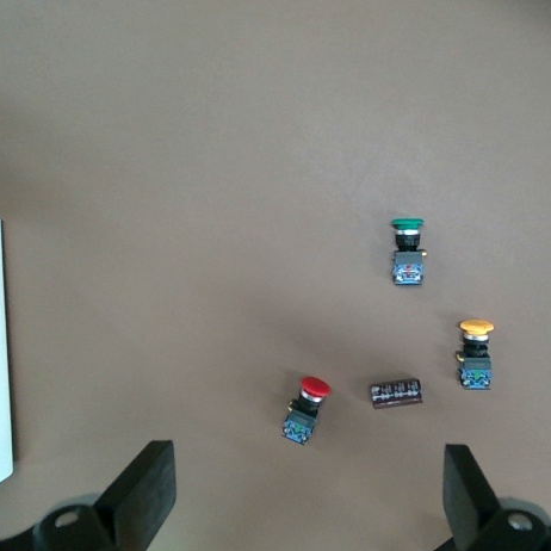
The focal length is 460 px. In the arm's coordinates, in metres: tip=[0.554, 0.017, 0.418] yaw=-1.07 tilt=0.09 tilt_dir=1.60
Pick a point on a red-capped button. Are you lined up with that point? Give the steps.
Red-capped button: at (313, 387)
Going straight down, the gripper lands at: (359, 310)
Offset right in the image ≈ -0.057 m
Offset up in the image ≈ -0.092 m
Image right, in the arm's axes = (cos(yaw), sin(yaw)) = (cos(-1.07), sin(-1.07)) = (0.480, -0.877)
Image up, in the arm's axes = (-sin(yaw), cos(yaw)) = (0.877, 0.480)
Move = offset right × image right + offset up × image up = -0.057 × (0.480, -0.877) + (-0.092) × (0.877, 0.480) = (-0.108, 0.006) m
New position = tip + move = (0.554, 0.017) + (-0.108, 0.006) = (0.446, 0.023) m
Distance to move = √((-0.108)² + 0.006²) = 0.108 m
Lined up (within 0.02 m)? 0.108 ≥ 0.02, so no
